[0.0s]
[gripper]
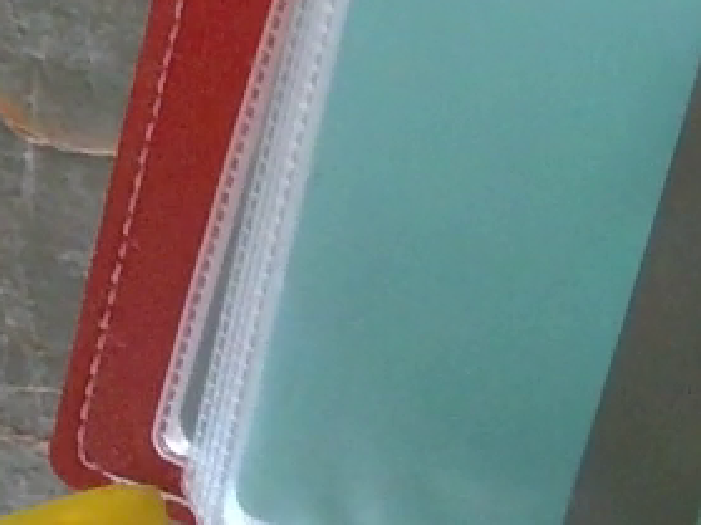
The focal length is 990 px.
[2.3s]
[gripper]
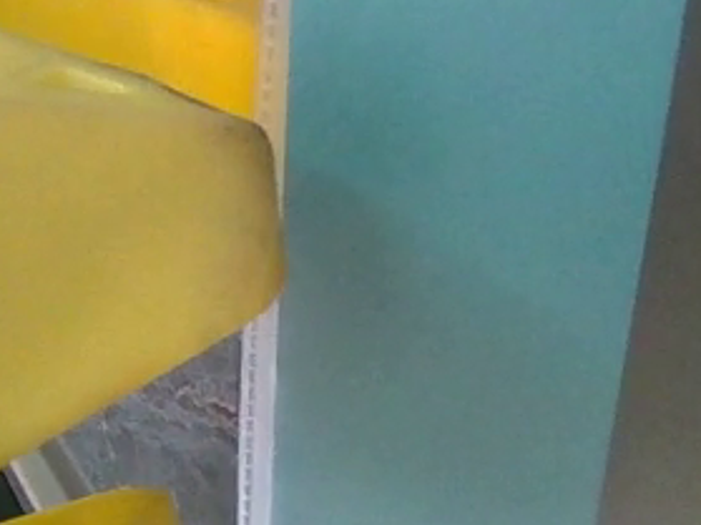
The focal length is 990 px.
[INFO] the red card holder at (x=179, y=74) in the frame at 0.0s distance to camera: 12 cm
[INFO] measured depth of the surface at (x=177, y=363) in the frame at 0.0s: 12 cm
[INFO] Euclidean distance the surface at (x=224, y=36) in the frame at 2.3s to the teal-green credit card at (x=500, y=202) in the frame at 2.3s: 3 cm
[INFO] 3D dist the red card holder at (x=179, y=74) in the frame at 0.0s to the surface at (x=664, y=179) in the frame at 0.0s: 6 cm
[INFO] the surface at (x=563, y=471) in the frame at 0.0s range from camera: 10 cm
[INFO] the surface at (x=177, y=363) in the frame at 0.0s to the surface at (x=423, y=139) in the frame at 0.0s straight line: 4 cm
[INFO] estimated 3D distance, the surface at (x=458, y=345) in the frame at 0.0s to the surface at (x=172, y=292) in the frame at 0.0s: 4 cm
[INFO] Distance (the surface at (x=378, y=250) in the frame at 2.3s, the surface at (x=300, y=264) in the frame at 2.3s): 1 cm
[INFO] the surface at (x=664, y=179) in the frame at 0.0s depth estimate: 9 cm
